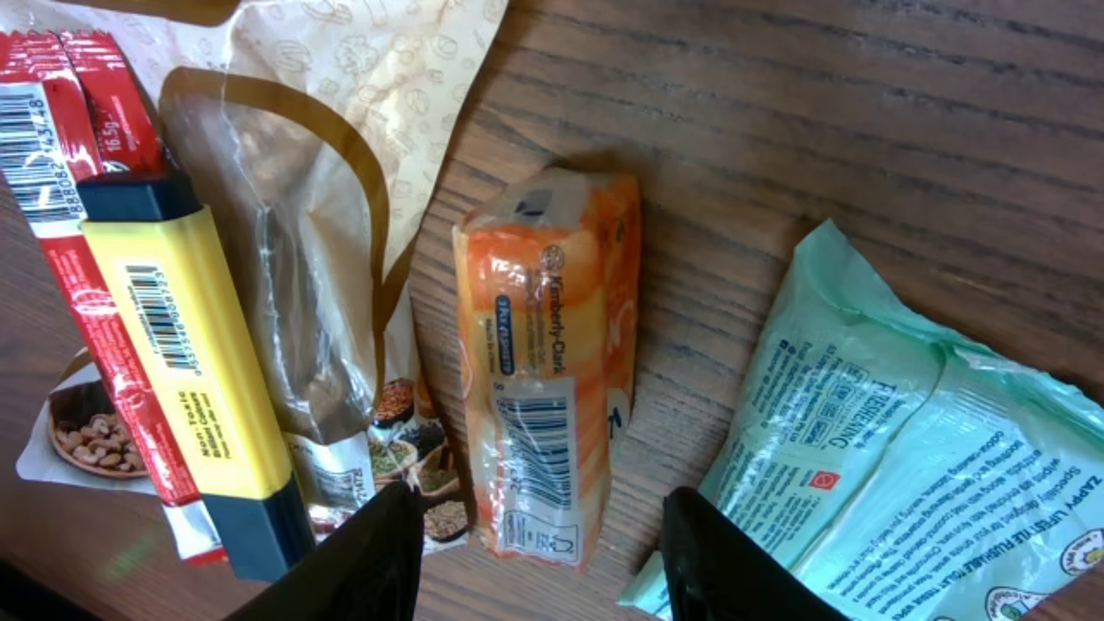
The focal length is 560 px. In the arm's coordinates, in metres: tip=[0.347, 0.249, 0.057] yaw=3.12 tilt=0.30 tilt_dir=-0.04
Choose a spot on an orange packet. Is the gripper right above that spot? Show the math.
Orange packet: pixel (544, 363)
Going straight down, the gripper lands at: (564, 470)
Offset right in the picture ≈ -0.003 m
Offset up in the picture ≈ 0.023 m
Picture right, in the arm's axes = (cos(yaw), sin(yaw)) = (cos(3.12), sin(3.12)) = (-1.000, 0.022)
Picture up, in the arm's axes = (-sin(yaw), cos(yaw)) = (-0.022, -1.000)
Move = offset right × picture right + offset up × picture up = -0.003 × (-1.000, 0.022) + 0.023 × (-0.022, -1.000) = (0.002, -0.023) m
New position = tip + move = (0.347, 0.249) + (0.002, -0.023) = (0.349, 0.226) m
Length of the move = √(0.002² + (-0.023)²) = 0.023 m
Lined up (within 0.02 m)? 0.023 ≥ 0.02, so no
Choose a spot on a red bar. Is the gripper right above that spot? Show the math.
Red bar: pixel (104, 78)
Going straight down, the gripper lands at: (564, 470)
Offset right in the picture ≈ -0.106 m
Offset up in the picture ≈ 0.067 m
Picture right, in the arm's axes = (cos(yaw), sin(yaw)) = (cos(3.12), sin(3.12)) = (-1.000, 0.022)
Picture up, in the arm's axes = (-sin(yaw), cos(yaw)) = (-0.022, -1.000)
Move = offset right × picture right + offset up × picture up = -0.106 × (-1.000, 0.022) + 0.067 × (-0.022, -1.000) = (0.105, -0.069) m
New position = tip + move = (0.347, 0.249) + (0.105, -0.069) = (0.452, 0.180) m
Length of the move = √(0.105² + (-0.069)²) = 0.126 m
Lined up (within 0.02 m)? 0.126 ≥ 0.02, so no
